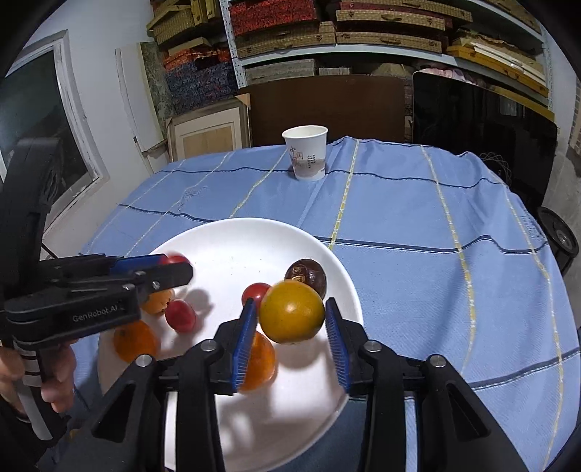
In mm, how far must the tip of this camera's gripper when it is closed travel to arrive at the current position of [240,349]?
56

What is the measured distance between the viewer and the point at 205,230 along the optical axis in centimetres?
25.3

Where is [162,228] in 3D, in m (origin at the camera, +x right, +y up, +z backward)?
(-0.220, 0.032, -0.335)

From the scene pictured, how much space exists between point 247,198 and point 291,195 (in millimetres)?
73

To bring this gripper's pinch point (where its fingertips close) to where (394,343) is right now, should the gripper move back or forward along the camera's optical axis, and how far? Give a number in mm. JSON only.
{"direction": "forward", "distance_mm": 33}

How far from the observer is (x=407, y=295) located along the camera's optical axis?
192mm

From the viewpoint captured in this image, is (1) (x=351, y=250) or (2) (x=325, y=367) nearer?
(2) (x=325, y=367)

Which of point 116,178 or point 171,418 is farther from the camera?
point 116,178

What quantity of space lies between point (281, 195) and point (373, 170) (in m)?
0.170

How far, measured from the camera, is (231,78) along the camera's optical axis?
103.6 cm

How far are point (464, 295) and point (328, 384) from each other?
14.7 centimetres

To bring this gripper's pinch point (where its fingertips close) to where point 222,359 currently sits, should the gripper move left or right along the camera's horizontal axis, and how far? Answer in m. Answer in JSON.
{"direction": "left", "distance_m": 0.026}

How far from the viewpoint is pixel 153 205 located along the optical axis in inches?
16.07

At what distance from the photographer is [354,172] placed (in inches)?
14.39

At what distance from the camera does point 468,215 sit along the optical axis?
24.6 cm

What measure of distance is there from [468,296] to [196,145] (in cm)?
148.6

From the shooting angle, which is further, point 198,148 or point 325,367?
point 198,148

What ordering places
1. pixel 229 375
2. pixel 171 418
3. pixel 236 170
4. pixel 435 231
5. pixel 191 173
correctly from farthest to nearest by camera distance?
1. pixel 191 173
2. pixel 236 170
3. pixel 435 231
4. pixel 171 418
5. pixel 229 375

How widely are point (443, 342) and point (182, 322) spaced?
0.224 meters

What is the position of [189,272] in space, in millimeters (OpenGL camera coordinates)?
(-79, -19, -160)

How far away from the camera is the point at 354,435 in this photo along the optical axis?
0.115 metres

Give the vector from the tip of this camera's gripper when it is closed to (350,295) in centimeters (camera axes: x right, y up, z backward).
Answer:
(4.4, 0.0, -3.6)

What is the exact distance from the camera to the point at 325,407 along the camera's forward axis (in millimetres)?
114

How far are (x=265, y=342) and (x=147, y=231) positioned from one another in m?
0.326

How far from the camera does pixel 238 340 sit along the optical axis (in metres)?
0.081

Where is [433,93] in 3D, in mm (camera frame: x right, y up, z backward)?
(645, 702, -683)

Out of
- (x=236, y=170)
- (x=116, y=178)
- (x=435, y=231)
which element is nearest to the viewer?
(x=435, y=231)
